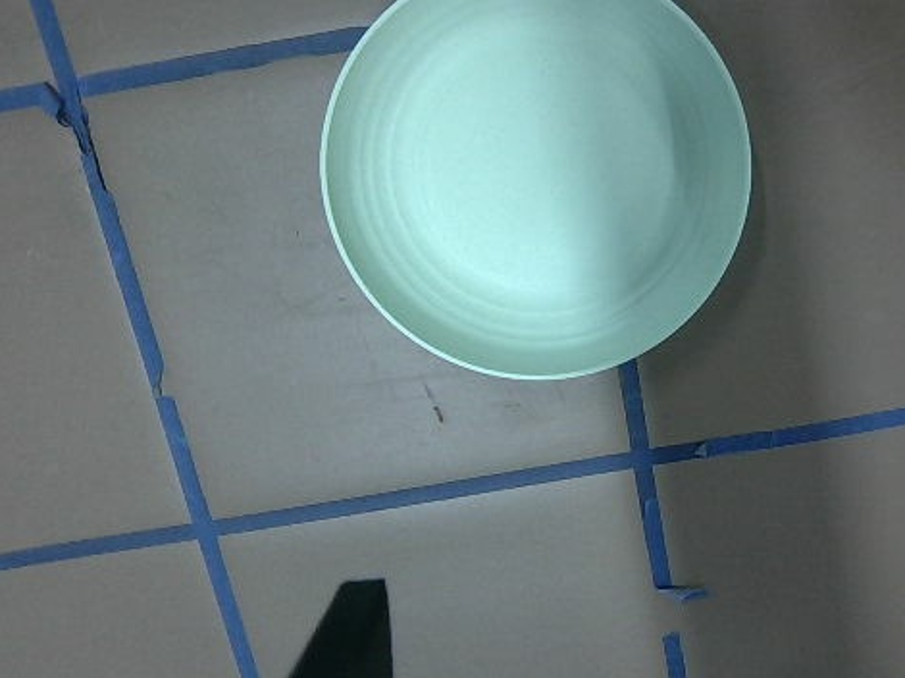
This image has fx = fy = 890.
> vertical offset, wrist-cam image, gripper line to the plate at column 536, row 166
Roughly is fine.
8 cm up
> So is the plate at column 536, row 166 left of the fingers, or right of them?
left
> How far is the plate at column 536, row 166 from me, looking through this camera? Roughly is fine.
43 cm
